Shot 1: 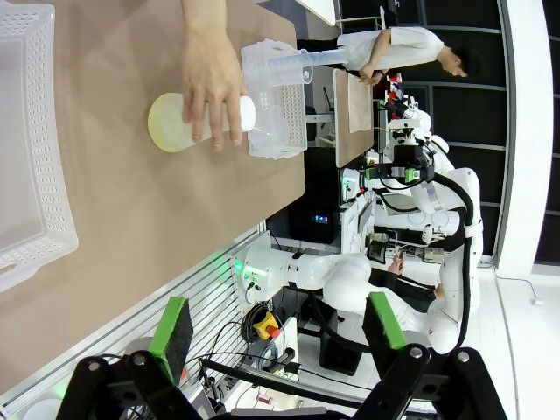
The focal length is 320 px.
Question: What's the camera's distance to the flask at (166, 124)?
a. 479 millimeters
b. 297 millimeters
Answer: a

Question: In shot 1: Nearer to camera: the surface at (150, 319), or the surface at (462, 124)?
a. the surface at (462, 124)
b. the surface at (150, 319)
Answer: b

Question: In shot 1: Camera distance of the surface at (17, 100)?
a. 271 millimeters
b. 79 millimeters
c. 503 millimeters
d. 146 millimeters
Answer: a

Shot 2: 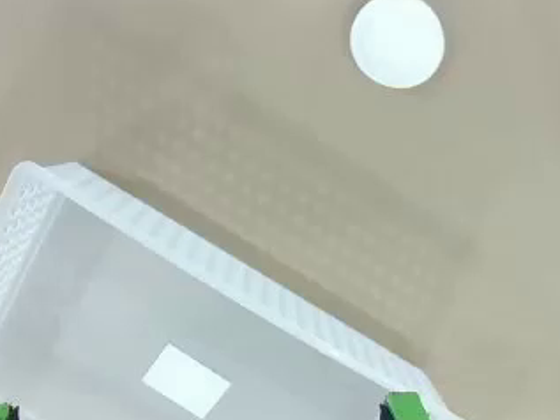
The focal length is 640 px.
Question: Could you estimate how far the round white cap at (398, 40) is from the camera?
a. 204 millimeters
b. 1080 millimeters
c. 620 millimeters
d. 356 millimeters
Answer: d

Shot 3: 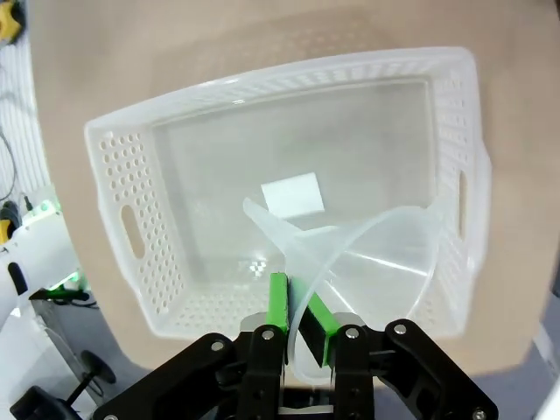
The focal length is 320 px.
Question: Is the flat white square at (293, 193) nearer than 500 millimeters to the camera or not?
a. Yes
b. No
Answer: a

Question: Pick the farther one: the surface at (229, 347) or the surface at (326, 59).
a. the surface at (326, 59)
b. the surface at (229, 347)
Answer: a

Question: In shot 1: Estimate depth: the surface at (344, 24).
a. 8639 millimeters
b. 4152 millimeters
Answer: b

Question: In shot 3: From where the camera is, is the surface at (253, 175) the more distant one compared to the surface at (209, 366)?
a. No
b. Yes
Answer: b

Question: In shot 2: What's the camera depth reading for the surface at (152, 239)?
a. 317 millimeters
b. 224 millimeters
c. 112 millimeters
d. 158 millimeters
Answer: a

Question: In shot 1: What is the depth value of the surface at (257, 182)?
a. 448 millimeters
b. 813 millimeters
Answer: b

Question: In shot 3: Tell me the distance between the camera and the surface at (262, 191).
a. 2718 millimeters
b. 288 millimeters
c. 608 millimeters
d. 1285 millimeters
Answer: b

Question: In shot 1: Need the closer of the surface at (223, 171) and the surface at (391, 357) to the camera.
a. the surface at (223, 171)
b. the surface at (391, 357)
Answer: b

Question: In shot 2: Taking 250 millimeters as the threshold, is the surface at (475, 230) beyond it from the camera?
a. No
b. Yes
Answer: b

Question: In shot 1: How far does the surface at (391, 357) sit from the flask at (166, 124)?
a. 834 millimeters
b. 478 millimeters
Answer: b

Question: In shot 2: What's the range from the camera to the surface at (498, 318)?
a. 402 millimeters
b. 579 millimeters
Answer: a

